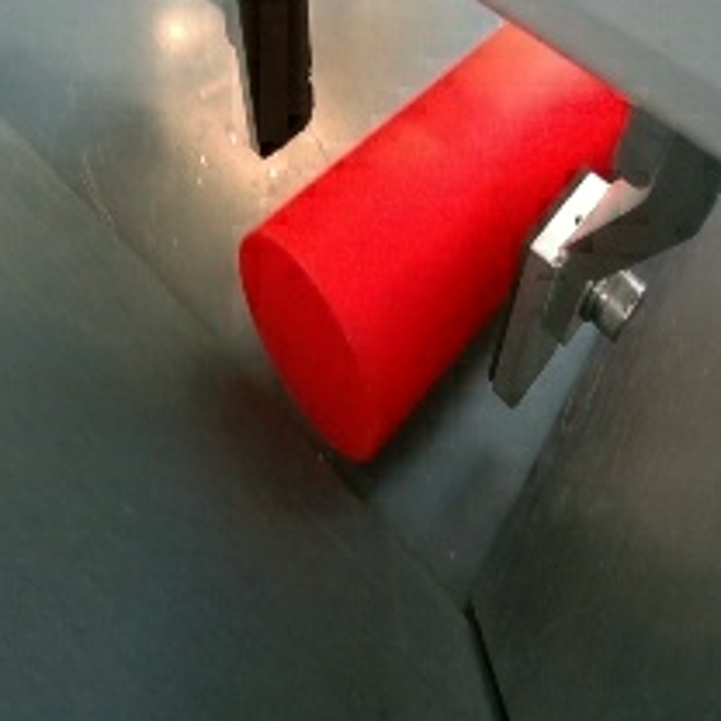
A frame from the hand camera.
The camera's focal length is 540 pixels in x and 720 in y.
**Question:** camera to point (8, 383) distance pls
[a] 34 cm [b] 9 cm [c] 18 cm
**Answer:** [b] 9 cm

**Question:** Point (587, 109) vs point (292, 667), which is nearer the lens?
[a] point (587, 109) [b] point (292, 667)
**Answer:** [b] point (292, 667)

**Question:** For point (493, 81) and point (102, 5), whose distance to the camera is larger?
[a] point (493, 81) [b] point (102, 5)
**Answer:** [b] point (102, 5)

